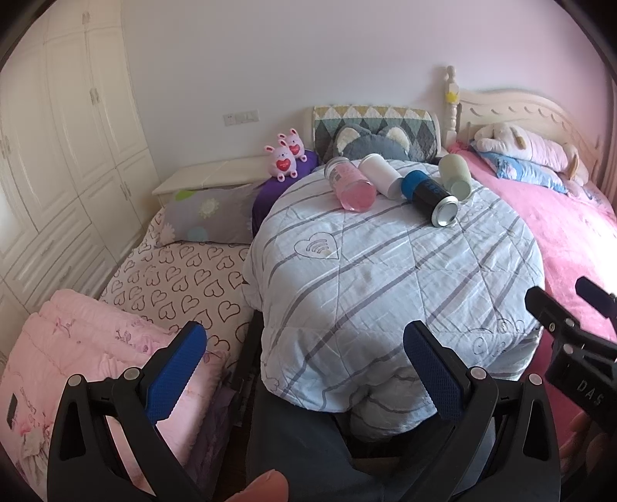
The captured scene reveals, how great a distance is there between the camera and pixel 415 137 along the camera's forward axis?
1.022 metres

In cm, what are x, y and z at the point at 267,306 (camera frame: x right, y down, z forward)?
(-5.5, 8.1, 35.6)

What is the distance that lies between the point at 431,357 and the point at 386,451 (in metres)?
0.479

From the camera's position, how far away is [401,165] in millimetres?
575

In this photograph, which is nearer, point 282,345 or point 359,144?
point 282,345

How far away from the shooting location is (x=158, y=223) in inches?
50.46

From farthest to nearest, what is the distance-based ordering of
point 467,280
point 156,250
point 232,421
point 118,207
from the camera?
point 118,207
point 156,250
point 232,421
point 467,280

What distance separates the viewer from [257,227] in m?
0.836

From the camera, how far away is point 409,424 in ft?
0.906

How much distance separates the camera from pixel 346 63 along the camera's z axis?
1001mm

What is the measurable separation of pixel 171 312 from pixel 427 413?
90.6 cm

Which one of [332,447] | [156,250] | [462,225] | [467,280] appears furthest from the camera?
[156,250]

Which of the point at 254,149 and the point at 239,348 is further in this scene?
the point at 254,149

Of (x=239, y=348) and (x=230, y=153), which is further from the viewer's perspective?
(x=230, y=153)

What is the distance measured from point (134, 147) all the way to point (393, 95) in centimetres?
192.2

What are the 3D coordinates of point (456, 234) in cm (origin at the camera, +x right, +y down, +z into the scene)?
(26.2, -3.4, 34.5)

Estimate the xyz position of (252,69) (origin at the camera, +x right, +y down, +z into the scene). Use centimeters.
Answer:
(-30.7, -112.3, 110.2)

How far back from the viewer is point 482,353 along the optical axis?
8.25 inches

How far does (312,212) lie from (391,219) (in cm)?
14.2

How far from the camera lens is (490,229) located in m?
0.340

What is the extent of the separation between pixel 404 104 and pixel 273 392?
4.828 feet

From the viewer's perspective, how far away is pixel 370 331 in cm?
24.9

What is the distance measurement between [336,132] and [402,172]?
0.717 m
